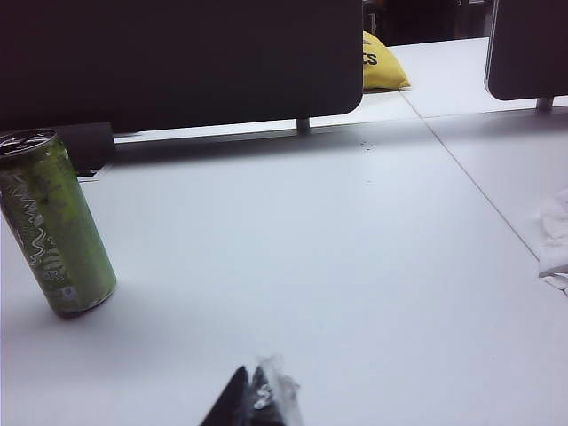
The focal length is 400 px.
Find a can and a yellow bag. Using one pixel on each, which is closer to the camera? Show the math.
Can: pixel (46, 212), depth ≈ 29.8 cm
Yellow bag: pixel (383, 71), depth ≈ 86.6 cm
Comparison: 29.8 < 86.6
Answer: can
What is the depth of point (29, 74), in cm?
63.5
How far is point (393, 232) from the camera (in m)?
0.404
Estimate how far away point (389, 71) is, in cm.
86.7
